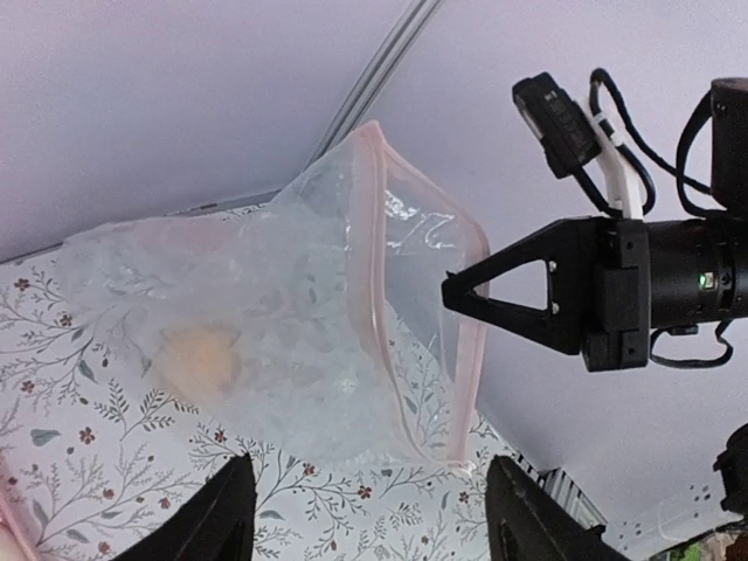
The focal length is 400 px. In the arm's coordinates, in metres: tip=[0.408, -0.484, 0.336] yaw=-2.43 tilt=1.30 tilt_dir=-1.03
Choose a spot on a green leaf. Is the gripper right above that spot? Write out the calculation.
Green leaf: pixel (84, 368)
Going straight down, the gripper lands at: (184, 544)
Offset right in the picture ≈ -0.147 m
Offset up in the picture ≈ 0.142 m
Picture right, in the arm's axes = (cos(yaw), sin(yaw)) = (cos(-2.43), sin(-2.43)) = (-0.757, -0.653)
Picture up, in the arm's axes = (-sin(yaw), cos(yaw)) = (0.653, -0.757)
Move = offset right · picture right + offset up · picture up = -0.147 · (-0.757, -0.653) + 0.142 · (0.653, -0.757) = (0.204, -0.012) m
Goal = tip + move = (0.408, -0.484) + (0.204, -0.012) = (0.612, -0.496) m
Distance to move = √(0.204² + (-0.012)²) = 0.204 m
Lined up (within 0.02 m)? 0.204 ≥ 0.02, so no
